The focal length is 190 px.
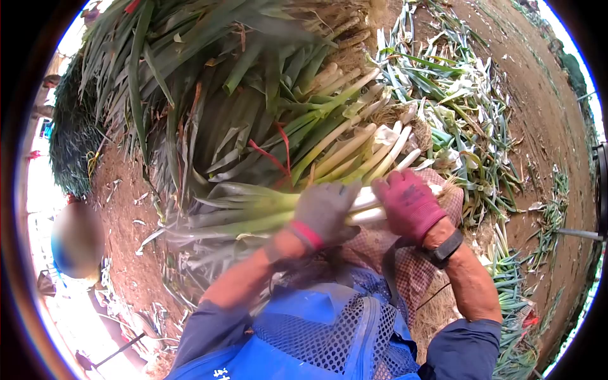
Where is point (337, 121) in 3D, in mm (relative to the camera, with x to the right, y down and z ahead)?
(58, -206, 529)

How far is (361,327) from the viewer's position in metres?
0.19

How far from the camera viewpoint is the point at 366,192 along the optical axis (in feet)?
1.12

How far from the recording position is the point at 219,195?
1.421 feet

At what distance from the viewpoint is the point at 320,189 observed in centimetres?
33.2

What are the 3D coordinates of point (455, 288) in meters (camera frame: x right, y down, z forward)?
(0.225, 0.155, 0.226)

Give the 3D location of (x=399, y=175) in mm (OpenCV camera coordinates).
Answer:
(142, -29, 313)

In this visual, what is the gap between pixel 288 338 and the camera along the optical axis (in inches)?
7.73

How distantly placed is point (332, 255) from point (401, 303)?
7.76 inches

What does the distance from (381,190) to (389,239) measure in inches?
7.84

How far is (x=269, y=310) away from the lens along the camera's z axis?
0.27m

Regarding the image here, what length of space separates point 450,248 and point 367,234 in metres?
0.21

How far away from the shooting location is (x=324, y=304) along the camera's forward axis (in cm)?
25.3

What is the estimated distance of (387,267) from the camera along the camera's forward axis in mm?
375

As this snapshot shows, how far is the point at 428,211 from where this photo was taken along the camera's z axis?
10.40 inches

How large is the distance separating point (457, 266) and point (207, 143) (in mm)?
578

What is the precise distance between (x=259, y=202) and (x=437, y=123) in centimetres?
70.6
